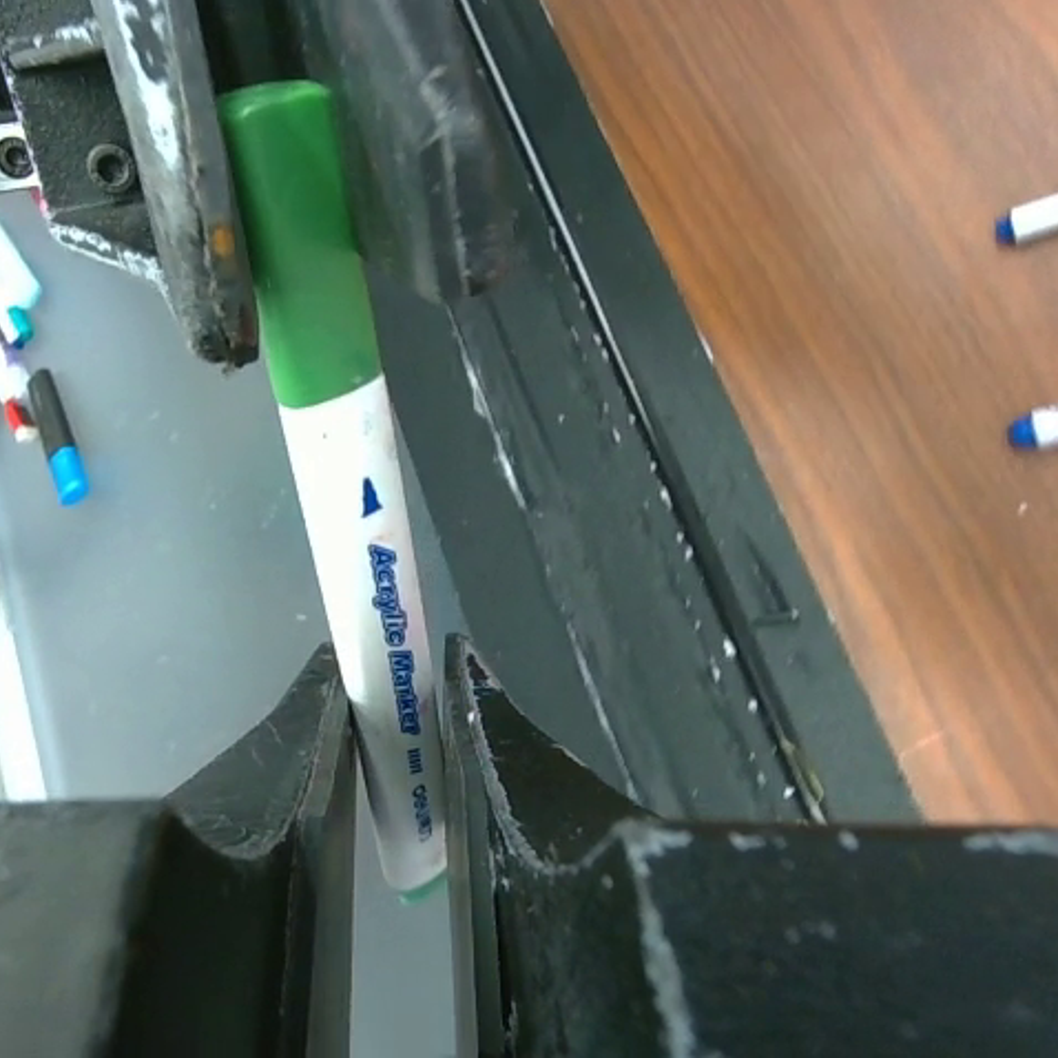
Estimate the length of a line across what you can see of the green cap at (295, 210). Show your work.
Actual size ≈ 3.1 cm
Edge pixels: (273, 85), (329, 398)
Size in the image = sqrt((329 - 273)^2 + (398 - 85)^2) = 318 px
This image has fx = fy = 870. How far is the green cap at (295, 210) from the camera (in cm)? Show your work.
Distance from the camera = focal length * actual size / size in the image = 870 * 3.1 / 318 = 8.5 cm
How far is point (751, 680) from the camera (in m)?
0.337
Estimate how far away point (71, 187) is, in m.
0.113
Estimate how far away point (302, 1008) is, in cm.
6.6
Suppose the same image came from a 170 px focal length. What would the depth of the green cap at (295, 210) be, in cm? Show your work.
Distance from the camera = focal length * actual size / size in the image = 170 * 3.1 / 318 = 1.7 cm
